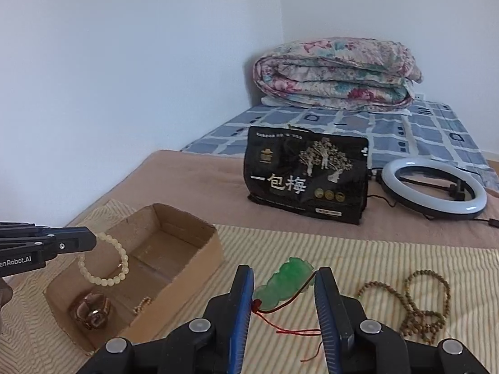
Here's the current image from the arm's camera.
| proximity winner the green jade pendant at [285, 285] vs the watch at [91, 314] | green jade pendant |
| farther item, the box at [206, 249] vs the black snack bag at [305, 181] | black snack bag |
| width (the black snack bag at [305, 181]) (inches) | 6.0 |
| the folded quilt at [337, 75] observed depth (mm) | 1093 |
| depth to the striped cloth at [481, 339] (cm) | 25.4 |
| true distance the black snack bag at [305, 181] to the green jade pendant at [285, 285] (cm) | 38.5 |
